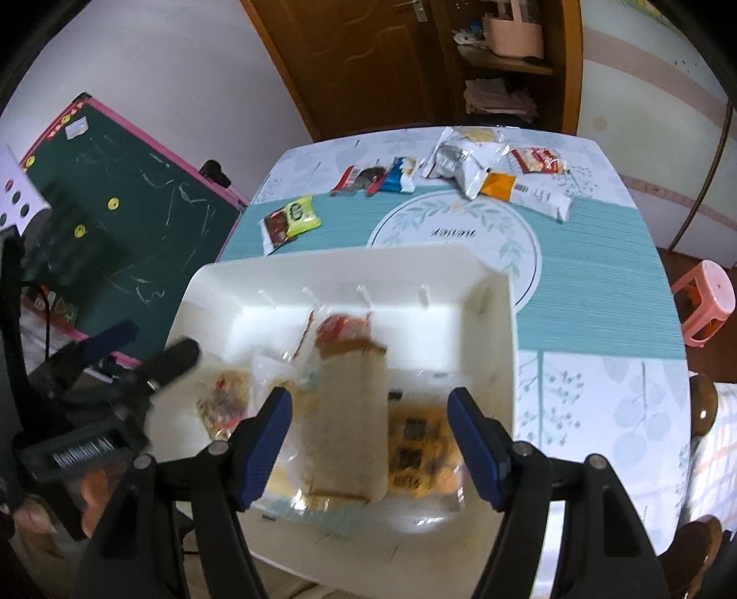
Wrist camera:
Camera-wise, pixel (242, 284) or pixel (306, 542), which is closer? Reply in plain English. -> I'd say pixel (306, 542).
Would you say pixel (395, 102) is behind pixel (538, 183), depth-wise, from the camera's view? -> Yep.
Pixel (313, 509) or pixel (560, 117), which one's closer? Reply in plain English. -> Pixel (313, 509) is nearer.
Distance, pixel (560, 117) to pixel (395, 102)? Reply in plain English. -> The distance is about 92.9 cm.
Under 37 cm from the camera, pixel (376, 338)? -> Yep.
